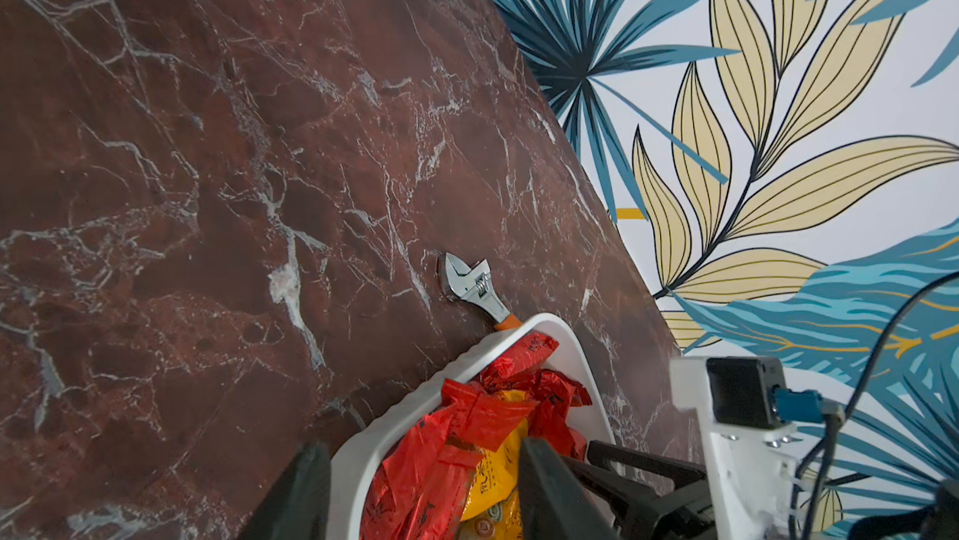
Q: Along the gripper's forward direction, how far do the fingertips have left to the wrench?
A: 23.5 centimeters
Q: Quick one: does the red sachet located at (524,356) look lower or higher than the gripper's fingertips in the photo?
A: higher
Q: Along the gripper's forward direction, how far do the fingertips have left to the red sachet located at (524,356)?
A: 17.6 centimeters
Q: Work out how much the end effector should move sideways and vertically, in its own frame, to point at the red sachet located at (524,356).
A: right by 7.8 centimeters; down by 13.9 centimeters
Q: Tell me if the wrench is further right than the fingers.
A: yes
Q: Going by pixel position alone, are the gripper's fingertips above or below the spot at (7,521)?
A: above
